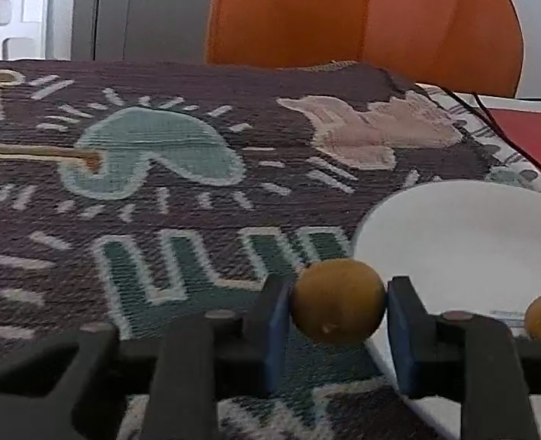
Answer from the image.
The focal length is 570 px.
For my depth test, please say which of the white plate at (471,234) and the small round yellow-brown fruit at (339,300) is the farther object. Answer: The white plate.
Order point (361,357) and the patterned cloth at (43,195) by distance to the camera: which is closest? Answer: Point (361,357).
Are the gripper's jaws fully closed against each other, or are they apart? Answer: The gripper's jaws are apart, with a round object between them.
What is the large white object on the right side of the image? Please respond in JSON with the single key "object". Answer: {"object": "plate"}
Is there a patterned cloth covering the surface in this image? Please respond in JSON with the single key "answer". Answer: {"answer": "yes"}
Of point (429,4) and point (1,428), which one is farther from the camera? Answer: Point (429,4).
Which of these two is further from the camera: point (127,228), point (351,273)? Answer: Point (127,228).
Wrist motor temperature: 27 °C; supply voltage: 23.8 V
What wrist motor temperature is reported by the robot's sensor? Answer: The reported wrist motor temperature is 27 °C.
